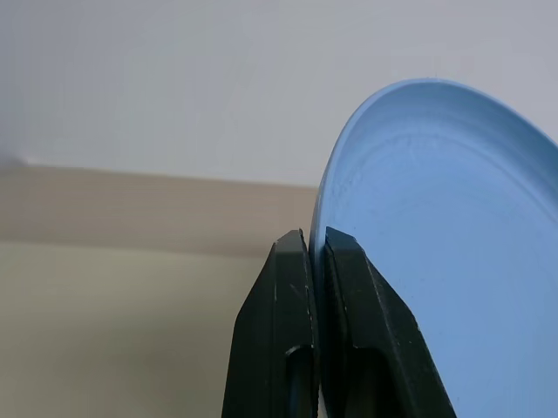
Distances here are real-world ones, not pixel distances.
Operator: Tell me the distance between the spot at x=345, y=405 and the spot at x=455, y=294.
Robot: ~9.0 cm
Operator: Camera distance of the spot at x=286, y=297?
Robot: ~6.7 cm
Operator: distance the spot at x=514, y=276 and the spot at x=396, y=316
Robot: ~12.7 cm
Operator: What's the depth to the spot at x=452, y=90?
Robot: ~15.8 cm
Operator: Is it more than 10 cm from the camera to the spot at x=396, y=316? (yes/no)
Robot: no
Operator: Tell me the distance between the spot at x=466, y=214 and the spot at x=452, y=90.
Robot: ~5.8 cm
